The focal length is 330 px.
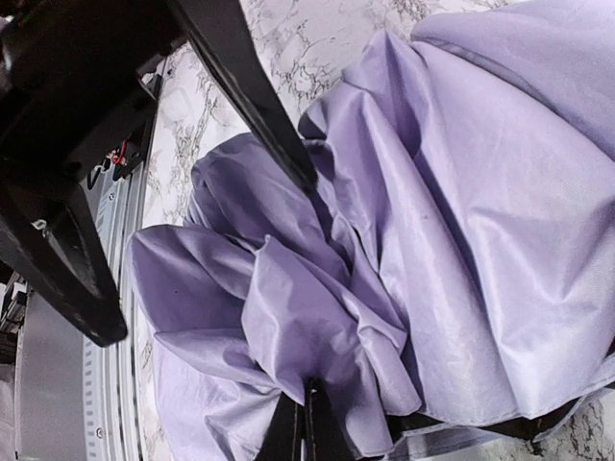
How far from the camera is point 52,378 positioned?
1.076 feet

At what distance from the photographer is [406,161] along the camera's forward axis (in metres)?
0.076

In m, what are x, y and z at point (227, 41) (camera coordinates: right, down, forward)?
(-0.017, -0.044, 0.069)

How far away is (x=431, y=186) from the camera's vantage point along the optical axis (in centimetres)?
7.8

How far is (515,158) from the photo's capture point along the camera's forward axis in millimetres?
63

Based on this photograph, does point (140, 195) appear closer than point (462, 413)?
No

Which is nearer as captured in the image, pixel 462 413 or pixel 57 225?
pixel 462 413

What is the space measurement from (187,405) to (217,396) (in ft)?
0.058

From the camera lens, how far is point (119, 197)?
1.190 ft

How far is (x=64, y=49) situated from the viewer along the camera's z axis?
0.070 m

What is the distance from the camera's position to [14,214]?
0.070 m

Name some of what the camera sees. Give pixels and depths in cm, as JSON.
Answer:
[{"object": "umbrella", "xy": [461, 192], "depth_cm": 7.1}]

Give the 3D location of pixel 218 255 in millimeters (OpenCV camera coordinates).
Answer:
(-26, 9, 105)

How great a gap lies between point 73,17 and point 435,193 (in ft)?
0.358

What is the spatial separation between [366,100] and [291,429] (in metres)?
0.084

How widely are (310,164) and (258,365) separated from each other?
2.19 inches

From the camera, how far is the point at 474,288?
0.217 ft
